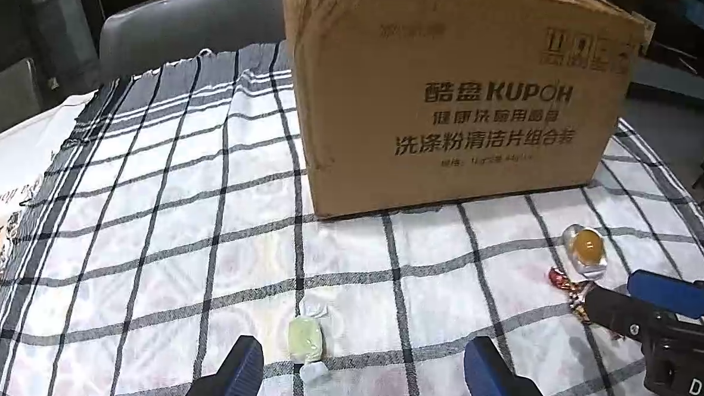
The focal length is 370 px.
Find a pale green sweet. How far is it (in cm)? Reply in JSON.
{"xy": [306, 344], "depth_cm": 18.9}
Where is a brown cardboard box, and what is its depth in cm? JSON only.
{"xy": [442, 80], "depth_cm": 18.1}
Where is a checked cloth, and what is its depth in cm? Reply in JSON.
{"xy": [170, 234], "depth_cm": 25.2}
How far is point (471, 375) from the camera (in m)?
0.11
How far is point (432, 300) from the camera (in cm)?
21.5
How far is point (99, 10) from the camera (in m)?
0.93
